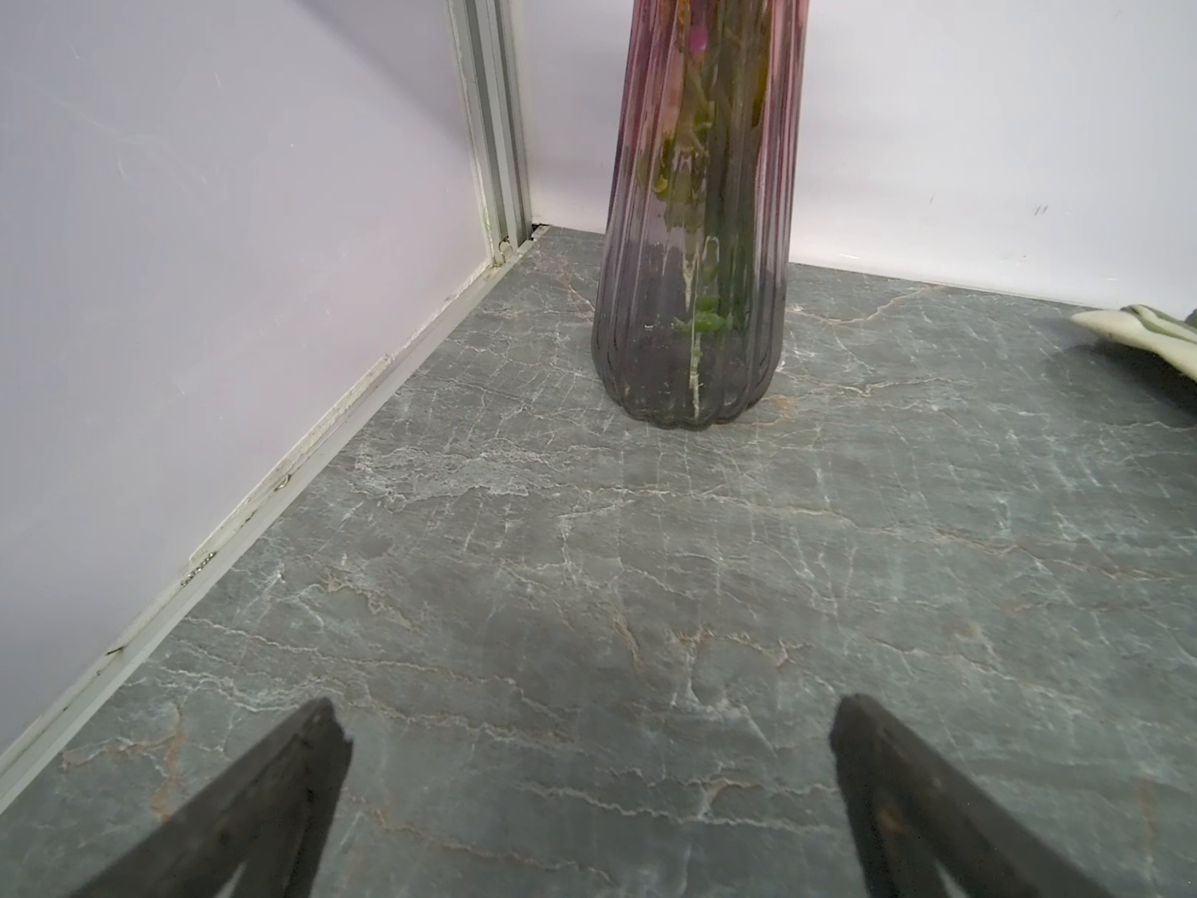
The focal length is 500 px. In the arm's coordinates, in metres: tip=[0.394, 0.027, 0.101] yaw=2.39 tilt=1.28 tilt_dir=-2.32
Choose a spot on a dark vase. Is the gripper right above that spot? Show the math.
Dark vase: pixel (698, 222)
Going straight down, the gripper lands at: (587, 839)
Offset right in the image: about 0.055 m
Offset up in the image: about 0.188 m
Image right, in the arm's axes = (cos(yaw), sin(yaw)) = (cos(2.39), sin(2.39)) = (-0.731, 0.683)
Image up, in the arm's axes = (-sin(yaw), cos(yaw)) = (-0.683, -0.731)
Move = offset right * image right + offset up * image up = 0.055 * (-0.731, 0.683) + 0.188 * (-0.683, -0.731) = (-0.169, -0.100) m
Target = tip + move = (0.394, 0.027) + (-0.169, -0.100) = (0.225, -0.073) m
Distance to move = sqrt((-0.169)^2 + (-0.100)^2) = 0.196 m
Lined up (within 0.02 m)? 0.196 >= 0.02, so no
